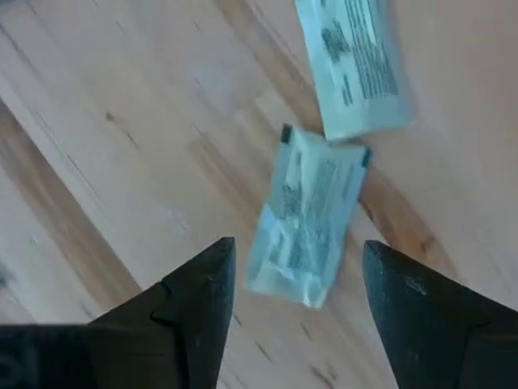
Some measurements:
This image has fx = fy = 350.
the green packet seen at (298,244) offset from the fingertips along pointing direction: 0.020 m
